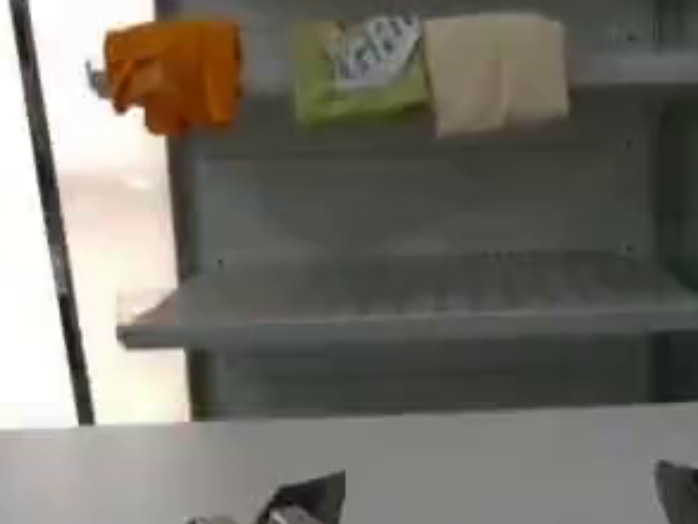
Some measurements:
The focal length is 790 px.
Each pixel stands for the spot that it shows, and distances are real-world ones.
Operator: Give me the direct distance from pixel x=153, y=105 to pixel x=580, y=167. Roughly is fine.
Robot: About 0.8 m
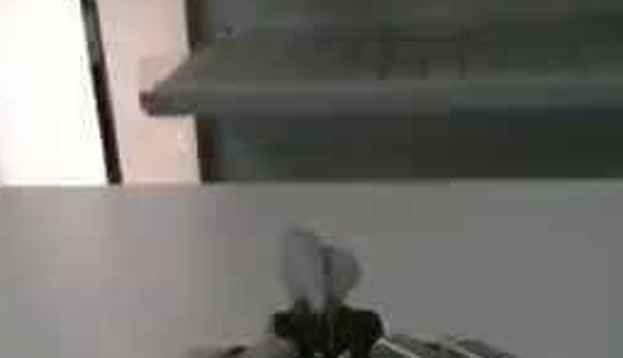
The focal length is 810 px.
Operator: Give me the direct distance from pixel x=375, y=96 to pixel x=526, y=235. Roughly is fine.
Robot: About 0.6 m
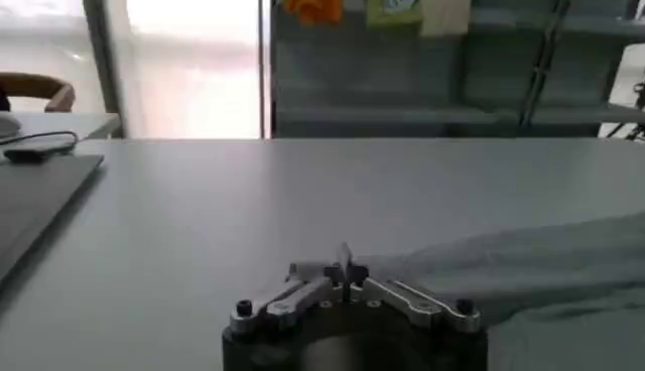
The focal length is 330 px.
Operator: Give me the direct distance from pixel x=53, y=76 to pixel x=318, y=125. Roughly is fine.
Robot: About 1.2 m
